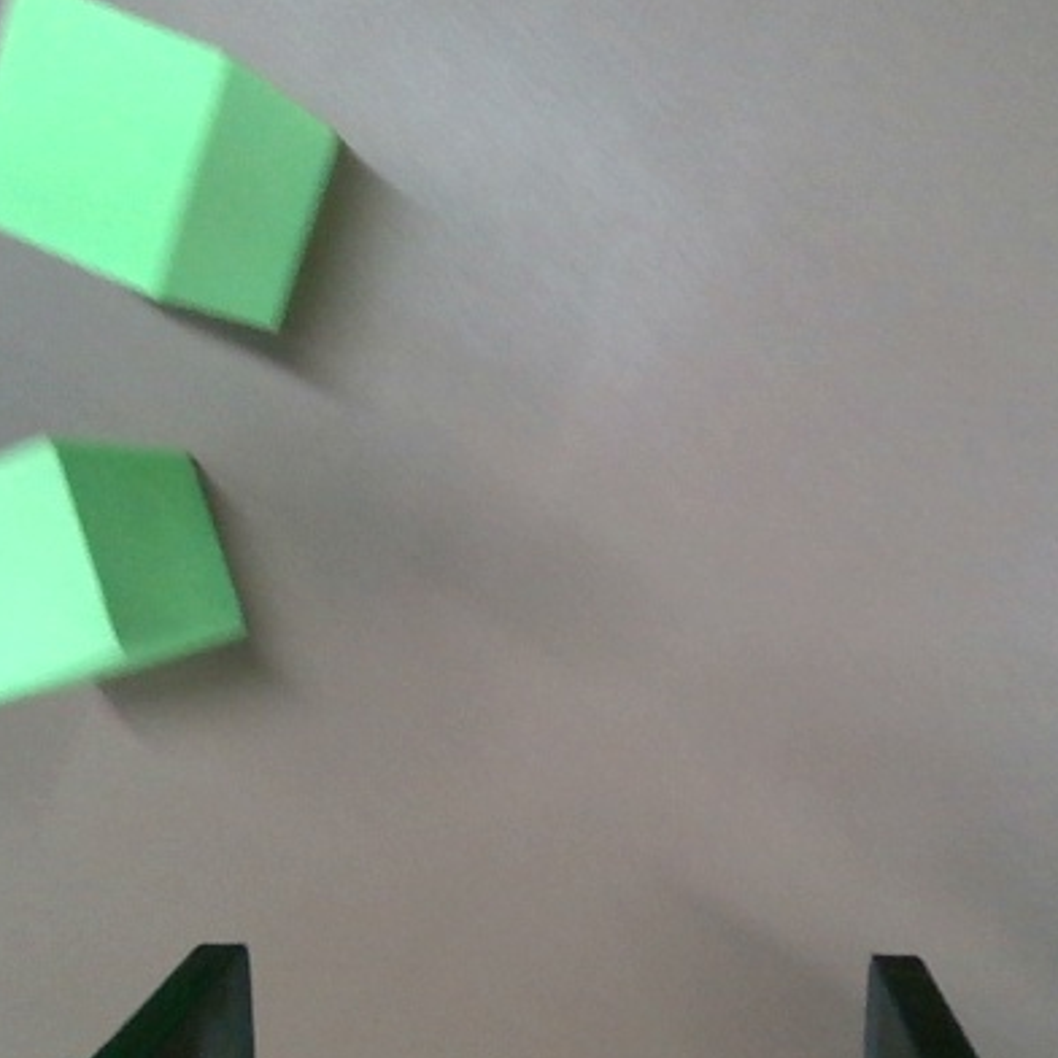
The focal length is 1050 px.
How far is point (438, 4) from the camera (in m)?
0.295
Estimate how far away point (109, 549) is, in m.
0.281
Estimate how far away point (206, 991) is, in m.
0.134
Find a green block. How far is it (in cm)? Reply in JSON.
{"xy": [128, 152], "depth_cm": 25.5}
